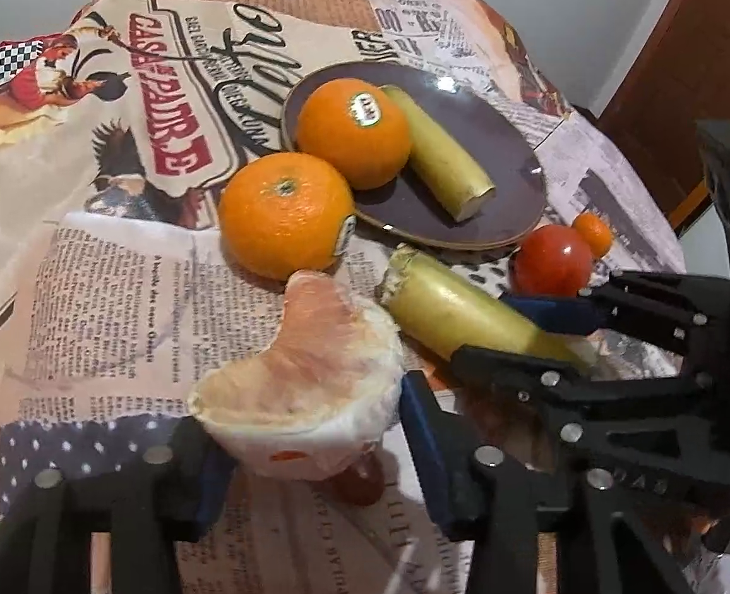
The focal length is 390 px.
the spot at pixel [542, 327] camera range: 17.6 cm
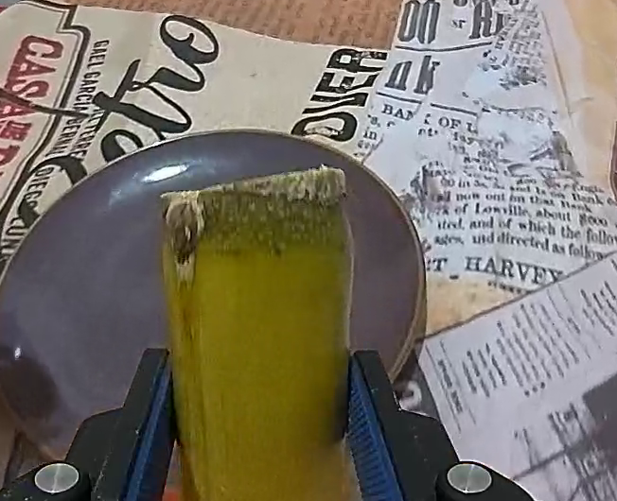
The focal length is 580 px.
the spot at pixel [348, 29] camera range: 44.1 cm
